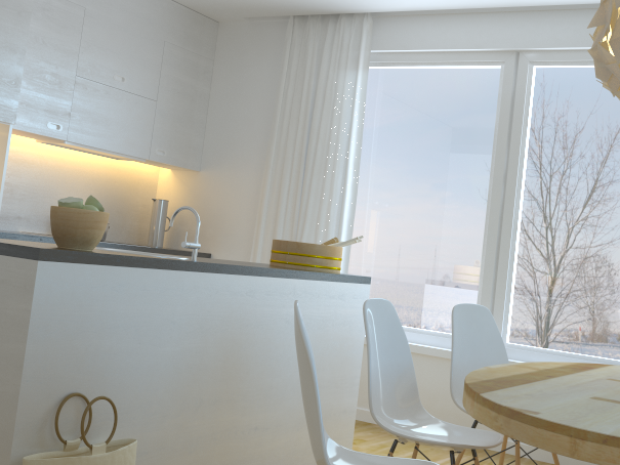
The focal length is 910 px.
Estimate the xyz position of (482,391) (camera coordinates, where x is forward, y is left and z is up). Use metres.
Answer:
(2.43, -0.45, -0.42)

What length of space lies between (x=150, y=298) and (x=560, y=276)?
9.99ft

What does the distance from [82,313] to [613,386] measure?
68.6 inches

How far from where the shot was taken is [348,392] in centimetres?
479

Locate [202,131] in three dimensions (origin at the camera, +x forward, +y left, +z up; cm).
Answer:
(678, 81, 76)

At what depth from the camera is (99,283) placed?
10.1 ft

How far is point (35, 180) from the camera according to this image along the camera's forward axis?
5.90 metres

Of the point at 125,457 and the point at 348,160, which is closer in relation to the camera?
the point at 125,457

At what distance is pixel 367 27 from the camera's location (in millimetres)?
6141

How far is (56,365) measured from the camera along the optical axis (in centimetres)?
293

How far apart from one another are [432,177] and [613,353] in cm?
155

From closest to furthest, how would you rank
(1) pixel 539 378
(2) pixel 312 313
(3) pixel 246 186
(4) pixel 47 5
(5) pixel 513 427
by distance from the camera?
(5) pixel 513 427, (1) pixel 539 378, (2) pixel 312 313, (4) pixel 47 5, (3) pixel 246 186

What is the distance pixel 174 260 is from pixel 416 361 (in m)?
2.79

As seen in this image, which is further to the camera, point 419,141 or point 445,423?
point 419,141

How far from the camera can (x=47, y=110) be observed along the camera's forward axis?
5414 millimetres

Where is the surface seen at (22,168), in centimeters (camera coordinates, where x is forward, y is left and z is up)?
(579, 186, 41)

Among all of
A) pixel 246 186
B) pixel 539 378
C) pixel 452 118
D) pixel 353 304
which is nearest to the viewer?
pixel 539 378

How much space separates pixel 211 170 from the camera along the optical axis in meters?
6.75

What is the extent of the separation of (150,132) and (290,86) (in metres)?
1.04

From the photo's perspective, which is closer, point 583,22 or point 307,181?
point 583,22

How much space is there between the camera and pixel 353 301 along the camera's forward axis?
187 inches

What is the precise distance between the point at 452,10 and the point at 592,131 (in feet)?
3.96

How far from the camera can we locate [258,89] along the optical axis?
6.59 meters
